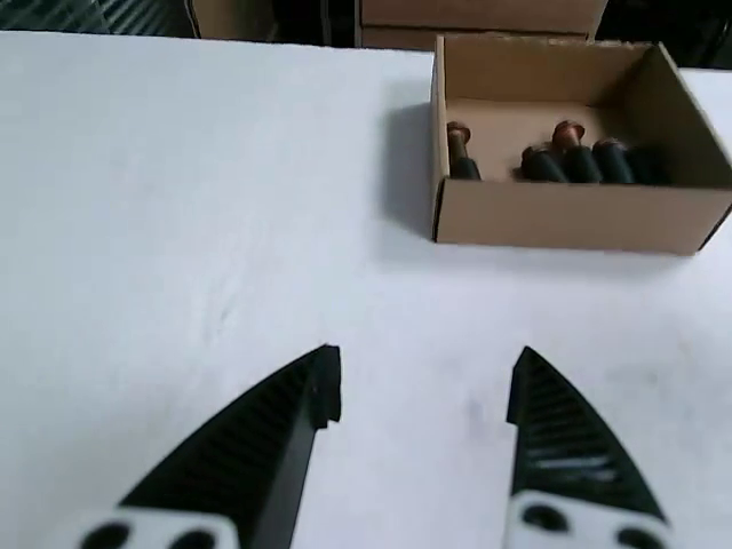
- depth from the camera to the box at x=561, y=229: 10.5 inches
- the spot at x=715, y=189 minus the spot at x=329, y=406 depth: 5.0 inches
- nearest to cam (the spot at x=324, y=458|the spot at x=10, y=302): the spot at x=324, y=458
